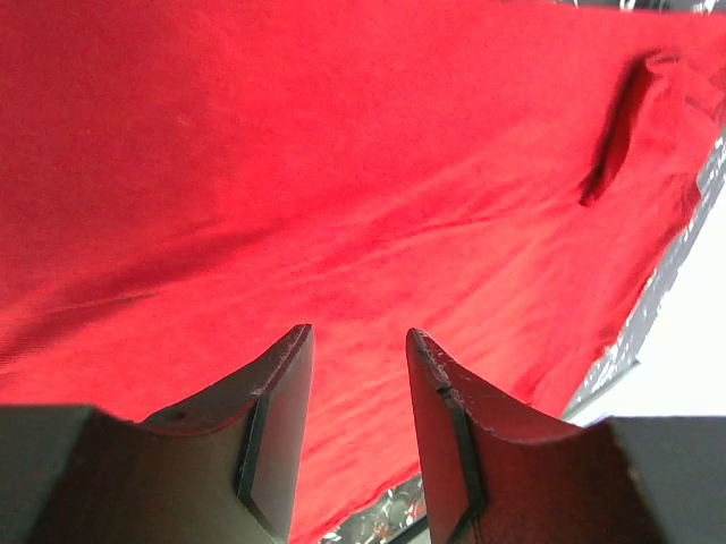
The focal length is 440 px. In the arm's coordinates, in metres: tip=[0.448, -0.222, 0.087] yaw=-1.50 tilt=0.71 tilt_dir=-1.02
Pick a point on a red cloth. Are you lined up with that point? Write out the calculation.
Red cloth: pixel (230, 172)
Going straight down, the gripper lands at: (272, 257)
Offset right in the image ~ -0.012 m
Offset up in the image ~ 0.040 m
Image right, in the arm's axes = (cos(yaw), sin(yaw)) = (cos(-1.50), sin(-1.50)) = (0.071, -0.997)
Image up, in the arm's axes = (-sin(yaw), cos(yaw)) = (0.997, 0.071)
Move = offset right * image right + offset up * image up = -0.012 * (0.071, -0.997) + 0.040 * (0.997, 0.071) = (0.039, 0.015) m
Target = tip + move = (0.448, -0.222) + (0.039, 0.015) = (0.487, -0.207) m
Distance to move = sqrt(0.039**2 + 0.015**2) = 0.042 m
Lined up (within 0.02 m)? 0.042 >= 0.02, so no
